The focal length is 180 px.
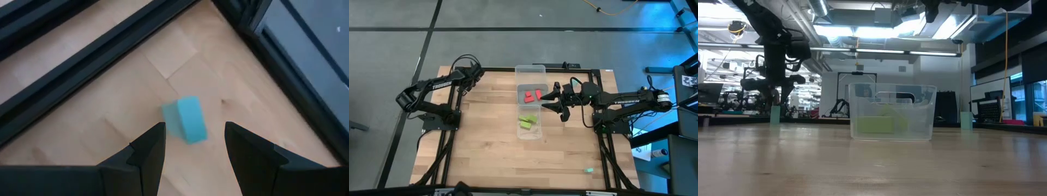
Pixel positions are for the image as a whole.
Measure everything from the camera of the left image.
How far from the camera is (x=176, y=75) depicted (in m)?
0.169

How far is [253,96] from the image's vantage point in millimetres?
193

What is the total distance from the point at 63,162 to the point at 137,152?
0.362ft

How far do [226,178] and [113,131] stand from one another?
0.123 meters

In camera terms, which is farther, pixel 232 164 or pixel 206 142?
pixel 206 142

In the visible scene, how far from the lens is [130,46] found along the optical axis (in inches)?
5.65

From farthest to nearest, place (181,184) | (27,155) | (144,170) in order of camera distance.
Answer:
(181,184)
(27,155)
(144,170)

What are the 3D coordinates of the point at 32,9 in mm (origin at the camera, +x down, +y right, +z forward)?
(-63, -100, 122)

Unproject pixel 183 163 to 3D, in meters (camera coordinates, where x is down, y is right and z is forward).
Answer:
(0.062, 0.008, 0.169)

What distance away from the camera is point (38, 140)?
13.6cm

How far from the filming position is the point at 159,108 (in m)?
0.163

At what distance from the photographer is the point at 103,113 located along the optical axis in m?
0.150

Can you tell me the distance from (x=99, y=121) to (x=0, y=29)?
0.290ft

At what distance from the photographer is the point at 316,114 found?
0.205 meters

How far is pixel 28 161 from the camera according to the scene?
0.440 ft

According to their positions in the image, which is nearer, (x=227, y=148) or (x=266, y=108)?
(x=227, y=148)

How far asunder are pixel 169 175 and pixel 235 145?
10.1 cm
